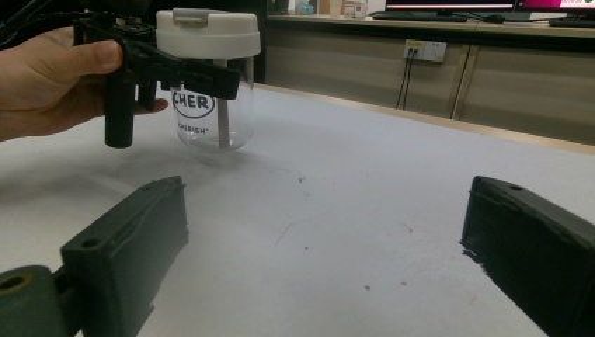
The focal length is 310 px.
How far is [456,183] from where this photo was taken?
0.276 m

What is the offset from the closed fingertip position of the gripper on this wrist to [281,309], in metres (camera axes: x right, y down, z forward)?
(-0.017, 0.066, 0.049)

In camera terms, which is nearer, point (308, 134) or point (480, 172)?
point (480, 172)

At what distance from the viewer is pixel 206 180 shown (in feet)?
0.899

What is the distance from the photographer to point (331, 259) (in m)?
0.193

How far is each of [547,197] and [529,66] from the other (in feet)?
4.003

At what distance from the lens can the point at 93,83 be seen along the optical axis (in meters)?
0.261

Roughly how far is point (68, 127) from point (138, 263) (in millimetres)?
253

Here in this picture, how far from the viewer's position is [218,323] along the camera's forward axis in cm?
15.4

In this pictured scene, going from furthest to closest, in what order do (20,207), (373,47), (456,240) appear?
1. (373,47)
2. (20,207)
3. (456,240)

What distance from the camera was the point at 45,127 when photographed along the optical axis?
24.1cm

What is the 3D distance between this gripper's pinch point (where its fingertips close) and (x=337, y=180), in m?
0.168

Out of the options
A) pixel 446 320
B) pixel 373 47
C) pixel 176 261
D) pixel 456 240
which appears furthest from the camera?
pixel 373 47

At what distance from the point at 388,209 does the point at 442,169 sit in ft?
0.330

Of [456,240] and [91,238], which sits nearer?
[91,238]

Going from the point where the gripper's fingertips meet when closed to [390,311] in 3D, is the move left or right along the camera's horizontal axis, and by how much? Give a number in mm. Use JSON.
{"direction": "right", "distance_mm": 41}

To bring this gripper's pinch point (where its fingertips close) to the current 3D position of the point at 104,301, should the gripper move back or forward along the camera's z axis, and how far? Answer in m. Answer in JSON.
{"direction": "back", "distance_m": 0.054}

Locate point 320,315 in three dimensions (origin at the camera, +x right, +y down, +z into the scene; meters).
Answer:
(0.013, 0.076, 0.158)

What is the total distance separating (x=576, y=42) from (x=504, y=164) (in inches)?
46.39

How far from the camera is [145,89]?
25.9 cm

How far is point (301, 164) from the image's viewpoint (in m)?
0.301

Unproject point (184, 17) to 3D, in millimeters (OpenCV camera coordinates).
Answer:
(-79, -108, 215)

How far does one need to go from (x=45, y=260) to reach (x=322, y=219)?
18.1 centimetres

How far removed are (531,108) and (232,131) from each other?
1.404 meters

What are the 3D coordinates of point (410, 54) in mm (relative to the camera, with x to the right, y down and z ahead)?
(514, -518, 1366)

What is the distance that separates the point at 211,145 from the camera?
0.266m

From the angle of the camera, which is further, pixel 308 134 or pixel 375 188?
pixel 308 134
